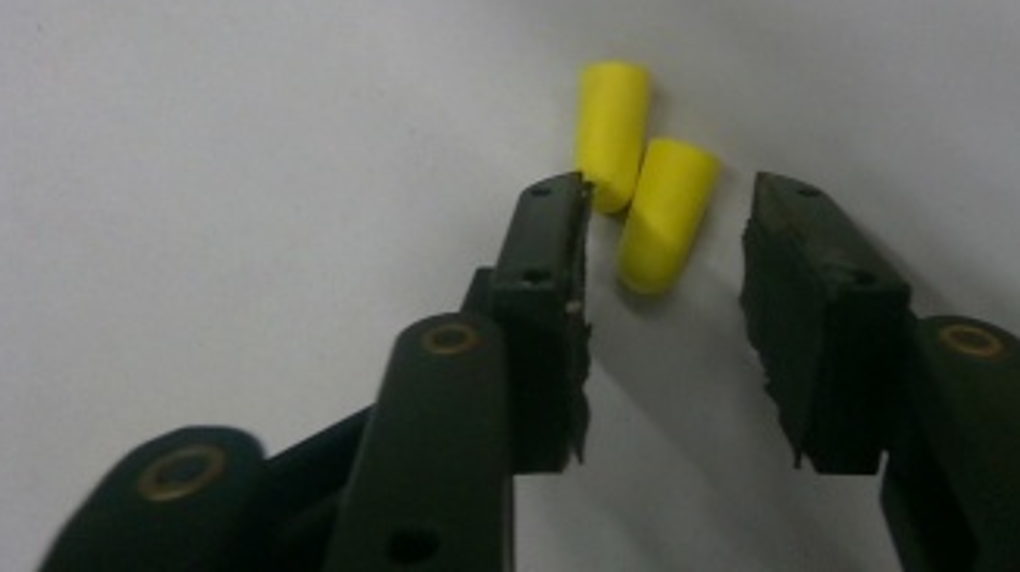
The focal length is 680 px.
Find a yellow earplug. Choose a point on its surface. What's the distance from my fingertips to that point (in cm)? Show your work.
Where the fingertips would meet: pixel (653, 236), depth ≈ 11.2 cm
Yellow earplug: pixel (680, 170), depth ≈ 10.7 cm
Forward = object depth - fingertip depth = 10.7 - 11.2 = -0.5 cm
Right of the fingertips ≈ 0.4 cm
Down from the fingertips ≈ -1.1 cm
Distance = sqrt(forward^2 + right^2 + down^2) = sqrt((-0.5)^2 + 0.4^2 + (-1.1)^2) = 1.3 cm
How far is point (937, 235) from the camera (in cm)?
11.4
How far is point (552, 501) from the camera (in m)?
0.107
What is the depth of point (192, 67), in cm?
12.8
